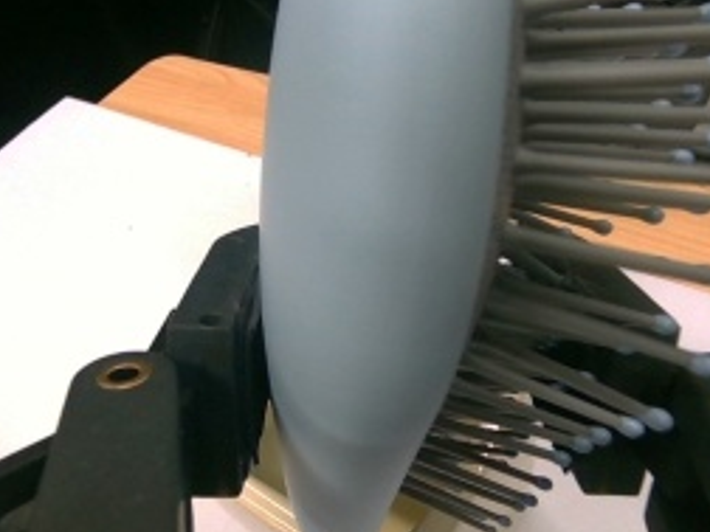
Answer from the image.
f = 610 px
Input: Find the distance between the pale blue hairbrush @ (384, 204) and the camera. Use centimeters. A rough figure will do.
Output: 5 cm
Input: Give the depth of the spot at pixel (9, 71) relative to the camera. Use centimeters. A rough figure will do.
Output: 106 cm
Input: For the spot at pixel (178, 21) and the spot at pixel (674, 251), whose distance to the camera is larger?
Output: The spot at pixel (178, 21)
Input: Give an estimate of the distance between the spot at pixel (9, 71) and the pale blue hairbrush @ (384, 204). Use centimeters. A rough figure will do.
Output: 123 cm
Input: I'd like to know the distance between the spot at pixel (190, 122) and the spot at pixel (178, 21). Use centimeters. A rough figure will do.
Output: 102 cm
Input: What's the depth to the spot at pixel (15, 232)? Use centimeters. A rough figure will do.
Output: 39 cm
Input: Determine whether the spot at pixel (122, 125) is positioned at a distance of less than 94 cm from the camera. True or false?
Output: True
Input: Is the spot at pixel (190, 122) farther from the camera than the spot at pixel (536, 524), or is it the other way around?
Output: The spot at pixel (190, 122)
